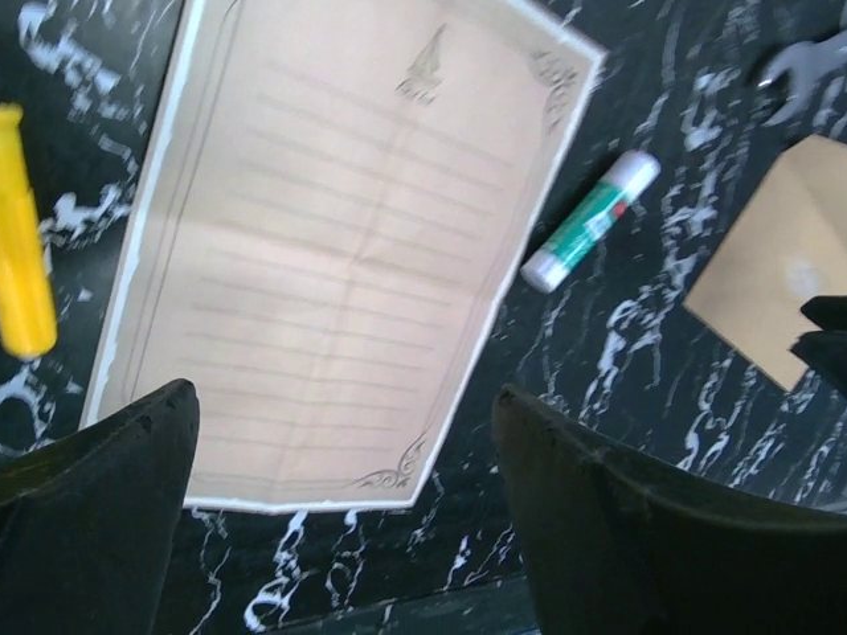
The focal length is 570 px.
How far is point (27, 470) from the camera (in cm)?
8.8
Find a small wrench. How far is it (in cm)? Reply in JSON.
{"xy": [805, 60], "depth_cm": 32.1}
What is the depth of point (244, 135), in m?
0.210
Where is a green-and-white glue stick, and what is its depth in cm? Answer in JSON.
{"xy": [633, 172], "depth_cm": 28.4}
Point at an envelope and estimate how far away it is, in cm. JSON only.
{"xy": [817, 241], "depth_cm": 42.1}
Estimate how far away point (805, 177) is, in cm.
38.1
